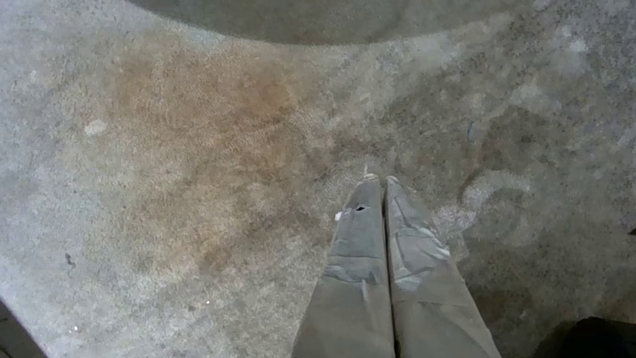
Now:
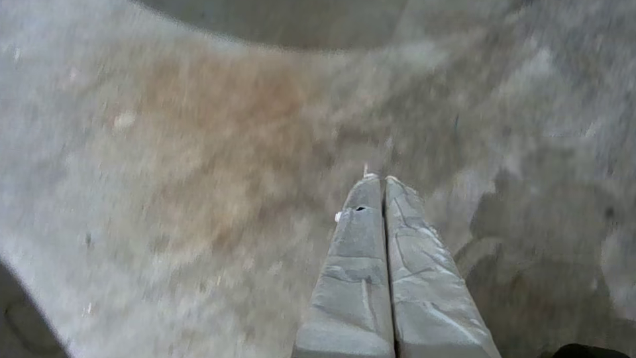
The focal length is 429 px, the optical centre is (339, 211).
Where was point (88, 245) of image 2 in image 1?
[68, 264]
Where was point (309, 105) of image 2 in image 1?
[302, 108]
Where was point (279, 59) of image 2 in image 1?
[267, 54]
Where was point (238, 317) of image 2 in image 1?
[230, 338]
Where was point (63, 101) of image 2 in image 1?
[25, 105]
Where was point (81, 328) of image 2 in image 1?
[69, 347]
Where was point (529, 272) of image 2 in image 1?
[540, 295]
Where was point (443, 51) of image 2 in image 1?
[458, 43]
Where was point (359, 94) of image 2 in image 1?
[359, 96]
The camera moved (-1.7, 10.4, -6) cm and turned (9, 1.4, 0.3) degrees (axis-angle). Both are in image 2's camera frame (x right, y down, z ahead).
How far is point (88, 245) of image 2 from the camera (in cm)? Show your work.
Match in image 1: (68, 264)
Lens distortion: small
Without the rotation = (68, 264) rotated by (-9, -1.4, -0.3) degrees = (44, 337)
Parallax in y = 337 - 245 = 92 px
Pixels from centre = 337 - 211 = 126 px
Depth = (focal length * move down - pixels from centre * move ahead) / parallax = (429 * 10.4 - 126 * (-6)) / 92 = (4461.6 - (-756)) / 92 = 5217.6 / 92 = 56.7 cm
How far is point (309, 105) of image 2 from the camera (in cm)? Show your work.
Match in image 1: (302, 108)
Lens distortion: small
Without the rotation = (302, 108) rotated by (-9, -1.4, -0.3) degrees = (292, 177)
Parallax in y = 177 - 105 = 72 px
Pixels from centre = 177 - 211 = -34 px
Depth = (focal length * move down - pixels from centre * move ahead) / parallax = (429 * 10.4 - (-34) * (-6)) / 72 = (4461.6 - 204) / 72 = 4257.6 / 72 = 59.1 cm
